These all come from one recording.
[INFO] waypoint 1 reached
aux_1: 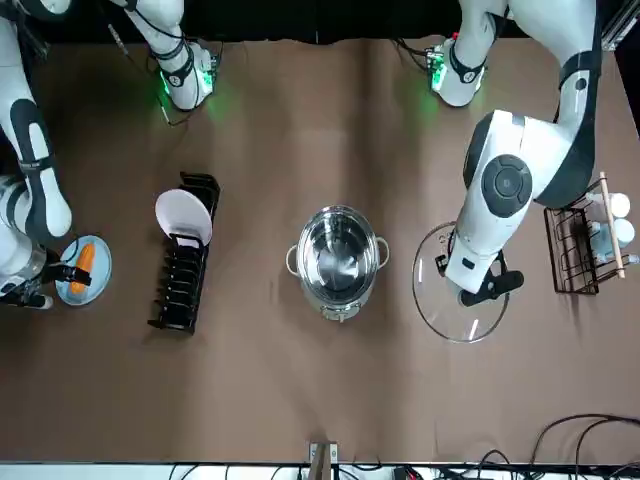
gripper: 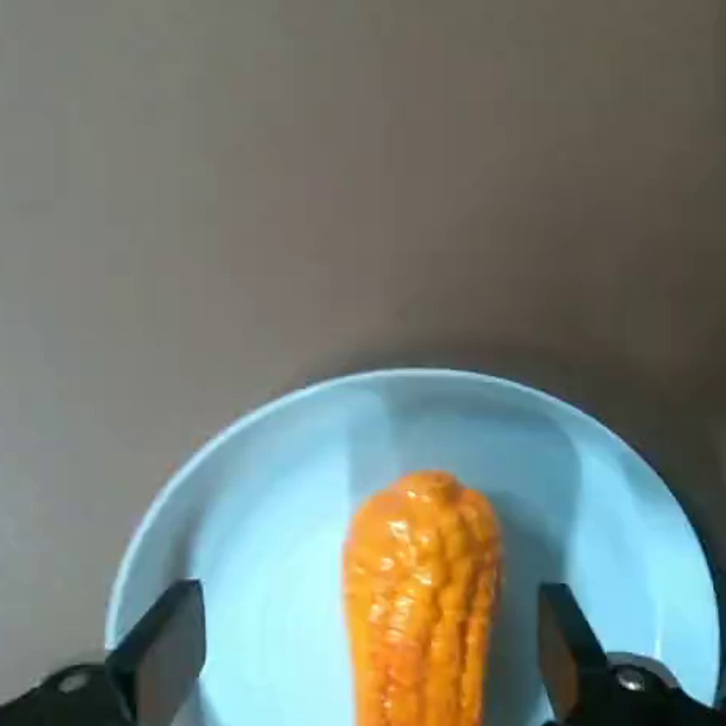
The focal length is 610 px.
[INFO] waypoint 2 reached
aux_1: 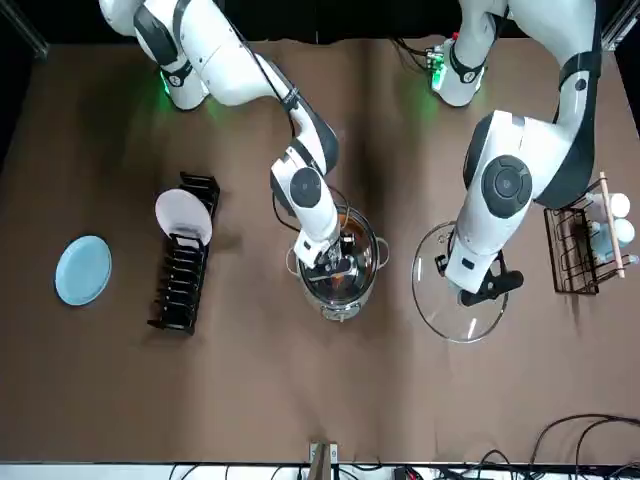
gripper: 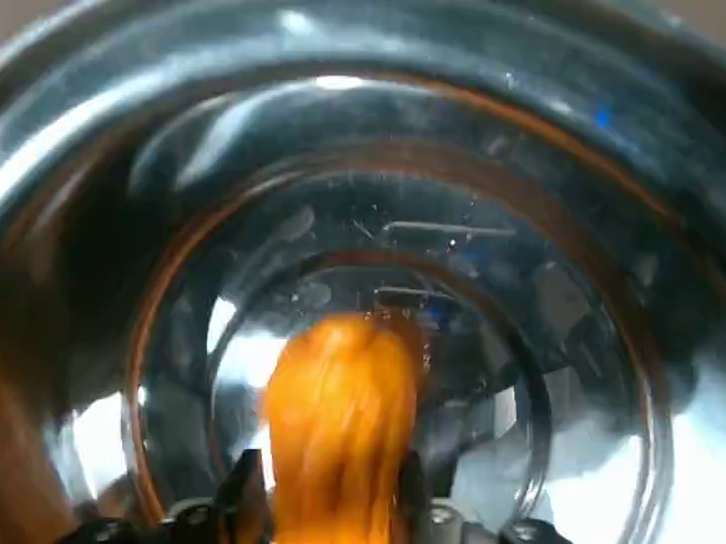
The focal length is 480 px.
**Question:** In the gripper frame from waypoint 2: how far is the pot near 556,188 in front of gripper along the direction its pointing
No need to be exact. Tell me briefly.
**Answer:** 3 cm along the approach axis.

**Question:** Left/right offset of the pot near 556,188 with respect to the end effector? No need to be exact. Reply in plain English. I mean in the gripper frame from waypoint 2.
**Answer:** 8 cm to the right to line up with the pot near 556,188.

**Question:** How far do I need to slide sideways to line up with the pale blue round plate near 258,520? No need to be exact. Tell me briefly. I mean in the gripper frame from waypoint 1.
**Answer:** Best guess: 4 cm to the left.

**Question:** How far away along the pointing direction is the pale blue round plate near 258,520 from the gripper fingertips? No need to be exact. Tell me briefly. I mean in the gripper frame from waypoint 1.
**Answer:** About 4 cm along the axis.

